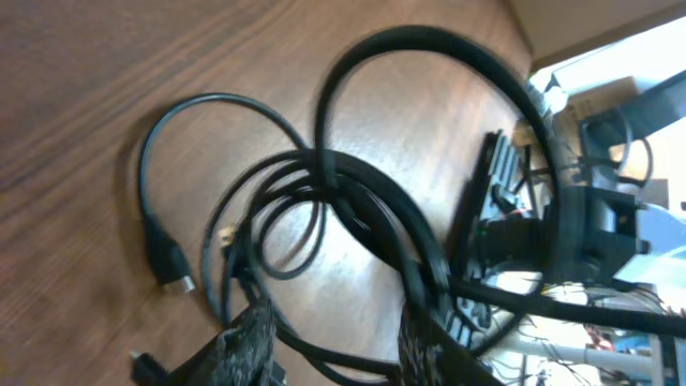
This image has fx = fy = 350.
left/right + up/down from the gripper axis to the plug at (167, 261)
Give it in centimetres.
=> The in-plane displacement from the gripper axis to the plug at (167, 261) amounts to 10.9 cm to the left and 6.0 cm down.
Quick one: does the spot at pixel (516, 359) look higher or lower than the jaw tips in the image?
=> In the image, the spot at pixel (516, 359) appears lower than the jaw tips.
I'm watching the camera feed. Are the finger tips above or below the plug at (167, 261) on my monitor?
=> The finger tips appear below the plug at (167, 261) in the image.
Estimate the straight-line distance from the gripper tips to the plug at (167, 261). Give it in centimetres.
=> The fingertips are 16.2 cm from the plug at (167, 261).
